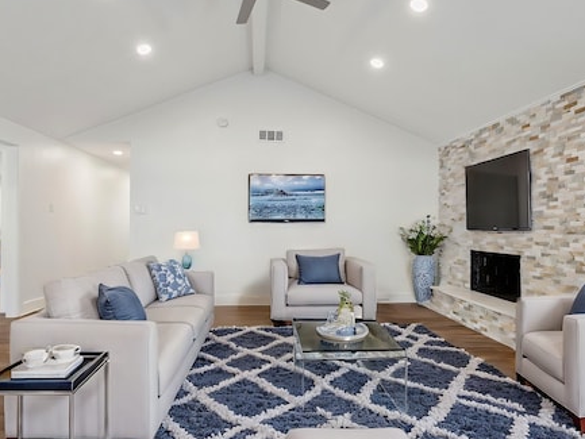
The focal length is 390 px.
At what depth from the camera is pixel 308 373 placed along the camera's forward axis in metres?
3.00

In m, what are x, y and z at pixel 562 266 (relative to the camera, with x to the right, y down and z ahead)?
(2.43, 0.43, 3.64)

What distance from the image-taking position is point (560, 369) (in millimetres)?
2405

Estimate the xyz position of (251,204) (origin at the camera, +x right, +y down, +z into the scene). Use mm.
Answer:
(-601, -215, 5548)

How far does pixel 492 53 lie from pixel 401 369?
285 cm

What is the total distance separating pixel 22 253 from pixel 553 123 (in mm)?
6086

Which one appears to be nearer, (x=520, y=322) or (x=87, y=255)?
(x=520, y=322)

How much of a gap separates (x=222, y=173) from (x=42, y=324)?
384 cm

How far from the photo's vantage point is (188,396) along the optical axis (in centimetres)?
254

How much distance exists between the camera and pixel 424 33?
11.8ft

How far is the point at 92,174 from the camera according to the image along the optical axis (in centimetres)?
678

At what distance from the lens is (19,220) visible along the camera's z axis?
464 centimetres

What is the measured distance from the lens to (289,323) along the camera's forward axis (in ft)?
14.8

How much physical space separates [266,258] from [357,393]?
10.2 feet

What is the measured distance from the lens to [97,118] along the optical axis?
526 centimetres

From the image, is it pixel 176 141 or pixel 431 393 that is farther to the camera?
pixel 176 141

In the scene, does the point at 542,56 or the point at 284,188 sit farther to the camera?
the point at 284,188

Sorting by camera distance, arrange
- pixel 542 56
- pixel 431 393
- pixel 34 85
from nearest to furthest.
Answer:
pixel 431 393 < pixel 542 56 < pixel 34 85

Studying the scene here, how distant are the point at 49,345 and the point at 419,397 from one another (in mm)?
2282

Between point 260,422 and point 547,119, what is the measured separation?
3.74 metres

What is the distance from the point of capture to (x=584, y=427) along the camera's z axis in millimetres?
2255

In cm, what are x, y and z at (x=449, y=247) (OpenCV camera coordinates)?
(222, 40, 564)

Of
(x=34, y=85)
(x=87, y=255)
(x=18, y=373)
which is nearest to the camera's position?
(x=18, y=373)
